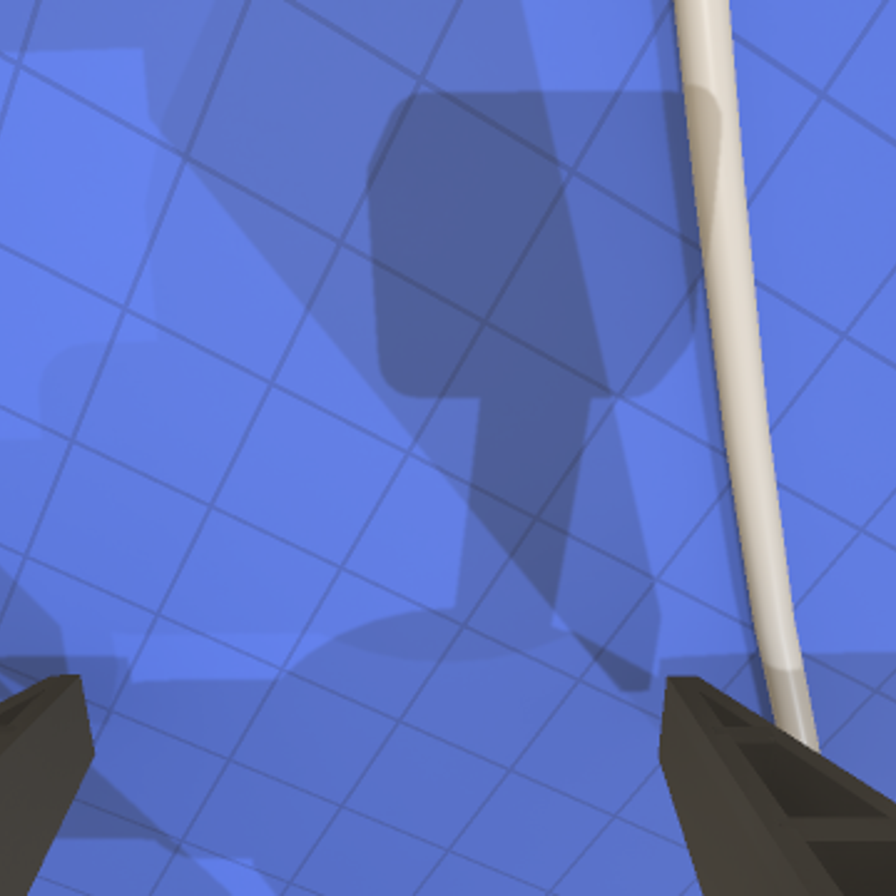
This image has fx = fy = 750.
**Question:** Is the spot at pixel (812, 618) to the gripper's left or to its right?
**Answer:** right

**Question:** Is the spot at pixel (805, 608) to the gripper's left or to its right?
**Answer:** right

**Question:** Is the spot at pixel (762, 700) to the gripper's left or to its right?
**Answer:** right

